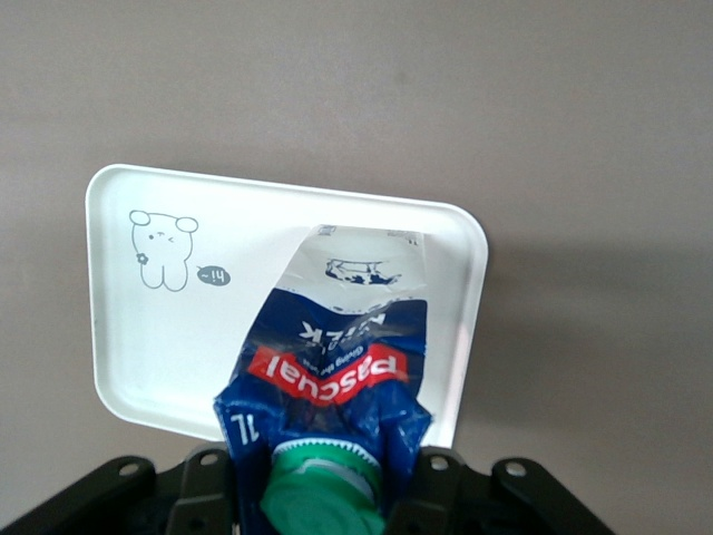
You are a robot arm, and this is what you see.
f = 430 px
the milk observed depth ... 14.0 cm
